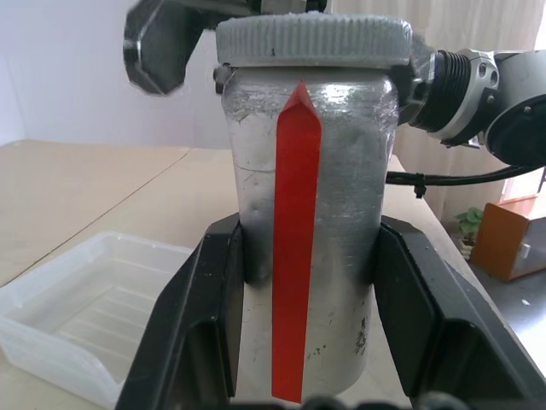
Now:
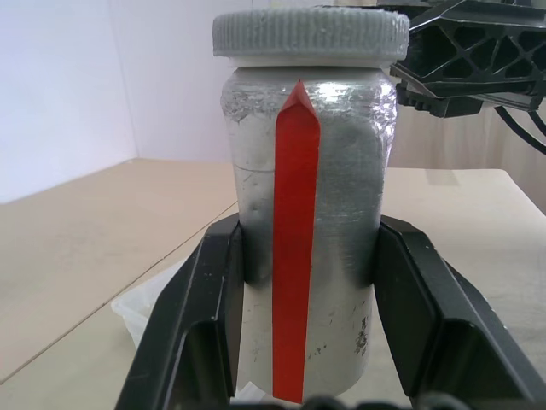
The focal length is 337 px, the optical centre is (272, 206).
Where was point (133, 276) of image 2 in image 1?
[9, 275]
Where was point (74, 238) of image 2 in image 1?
out of view
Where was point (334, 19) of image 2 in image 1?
moved
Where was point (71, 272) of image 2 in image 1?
out of view
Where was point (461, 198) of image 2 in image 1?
hidden
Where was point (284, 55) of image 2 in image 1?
moved
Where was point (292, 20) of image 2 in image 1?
moved
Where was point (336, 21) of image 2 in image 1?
moved
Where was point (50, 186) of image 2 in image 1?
out of view
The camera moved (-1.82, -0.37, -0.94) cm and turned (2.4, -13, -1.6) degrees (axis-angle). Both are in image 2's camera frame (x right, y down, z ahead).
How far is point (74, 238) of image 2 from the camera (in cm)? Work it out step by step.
In image 1: out of view, so can't triangulate
Depth by eye ≈ 41.7 cm
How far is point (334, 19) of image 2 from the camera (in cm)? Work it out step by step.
In image 1: it moved, so can't triangulate
Depth by eye ≈ 6.3 cm
